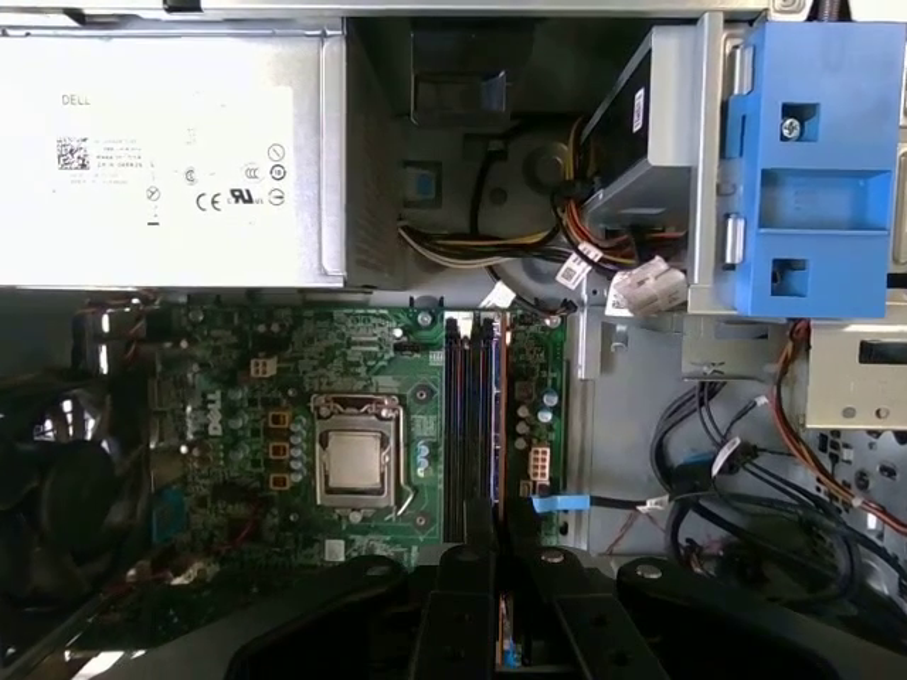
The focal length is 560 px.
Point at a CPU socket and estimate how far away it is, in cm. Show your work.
Position in the image: (360, 446)
Edge pixels: (356, 396), (362, 508)
Apparent size = √((362 − 356)² + (508 − 396)²) = 112 px
Actual size ≈ 6.5 cm
Distance = focal length × actual size ÷ apparent size = 560 × 6.5 ÷ 112 = 32.5 cm
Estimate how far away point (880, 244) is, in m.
0.157
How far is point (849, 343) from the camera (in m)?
0.169
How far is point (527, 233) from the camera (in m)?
0.320
